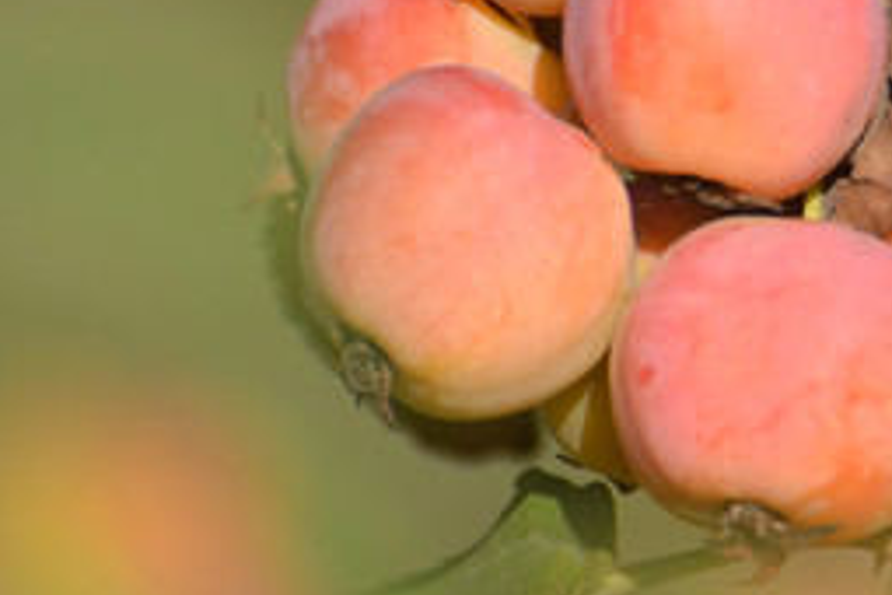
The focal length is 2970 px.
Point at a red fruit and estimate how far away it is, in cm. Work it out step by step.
Position in the image: (470, 243)
Opposite edges: (386, 89), (550, 393)
Apparent size = √((550 − 386)² + (393 − 89)²) = 345 px
True size ≈ 2.3 cm
Depth = focal length × true size ÷ apparent size = 2970 × 2.3 ÷ 345 = 19.8 cm
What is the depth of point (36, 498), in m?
0.214
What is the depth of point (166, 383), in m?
0.218
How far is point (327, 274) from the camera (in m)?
0.203
